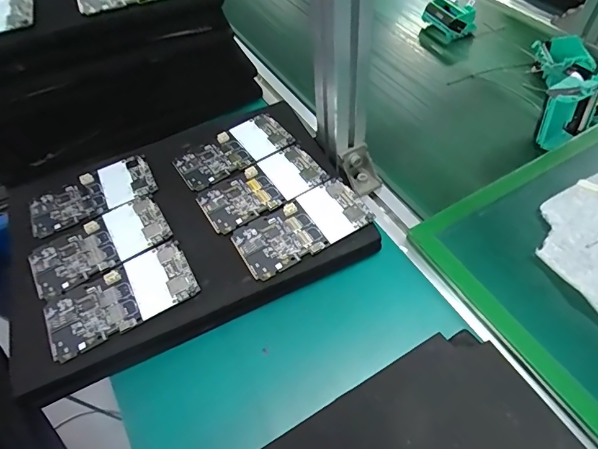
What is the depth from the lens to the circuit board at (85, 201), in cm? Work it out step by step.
Opposite edges: (30, 220), (151, 170)
Physical size parallel to the image plane ≈ 14.3 cm
Size in pixels = √((151 - 30)² + (220 - 170)²) = 131 px
Focal length ≈ 410 px
Depth = focal length × physical size / size in pixels = 410 × 14.3 / 131 = 44.8 cm
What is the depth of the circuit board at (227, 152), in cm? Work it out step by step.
Opposite edges: (181, 177), (281, 126)
Physical size parallel to the image plane ≈ 12.9 cm
Size in pixels = √((281 - 181)² + (177 - 126)²) = 112 px
Depth = focal length × physical size / size in pixels = 410 × 12.9 / 112 = 47.2 cm
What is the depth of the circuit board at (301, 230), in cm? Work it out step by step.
Opposite edges: (242, 259), (358, 197)
Physical size parallel to the image plane ≈ 12.9 cm
Size in pixels = √((358 - 242)² + (259 - 197)²) = 132 px
Depth = focal length × physical size / size in pixels = 410 × 12.9 / 132 = 40.1 cm
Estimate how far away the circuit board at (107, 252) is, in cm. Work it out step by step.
Opposite edges: (33, 279), (163, 214)
Physical size parallel to the image plane ≈ 14.4 cm
Size in pixels = √((163 - 33)² + (279 - 214)²) = 145 px
Depth = focal length × physical size / size in pixels = 410 × 14.4 / 145 = 40.7 cm
